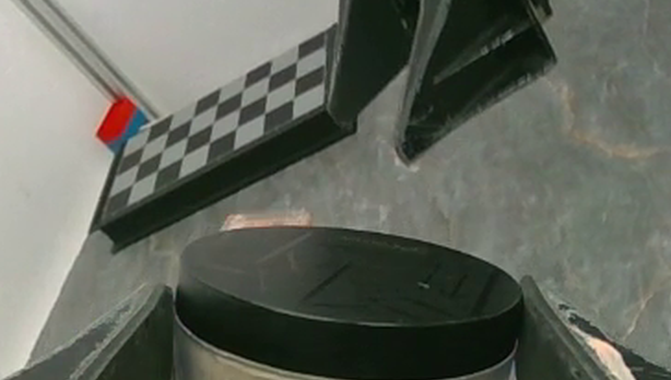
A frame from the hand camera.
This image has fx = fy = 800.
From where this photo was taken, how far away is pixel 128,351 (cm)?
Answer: 11.0 cm
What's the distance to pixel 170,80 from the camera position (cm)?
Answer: 106.3 cm
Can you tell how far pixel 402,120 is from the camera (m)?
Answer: 0.345 m
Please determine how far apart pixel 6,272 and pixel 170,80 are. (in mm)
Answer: 332 mm
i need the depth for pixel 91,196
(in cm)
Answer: 101.2 cm
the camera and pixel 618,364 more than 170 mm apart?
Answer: no
